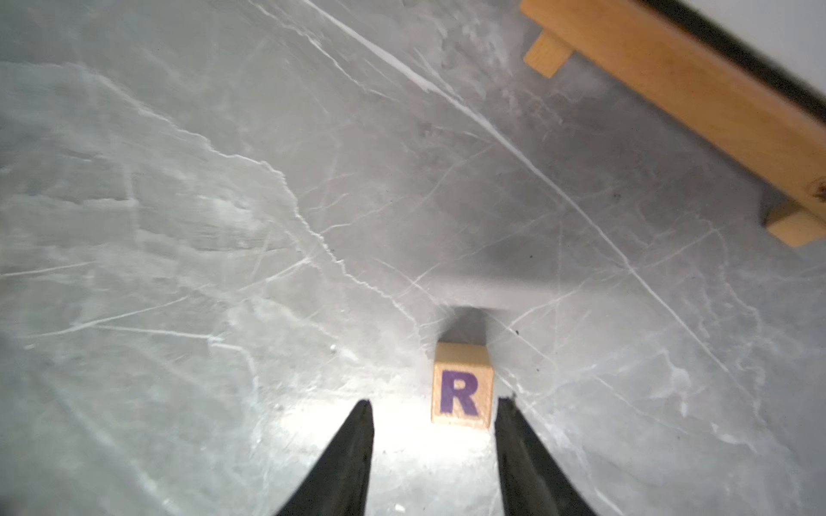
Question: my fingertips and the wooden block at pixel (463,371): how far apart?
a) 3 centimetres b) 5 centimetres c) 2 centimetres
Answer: b

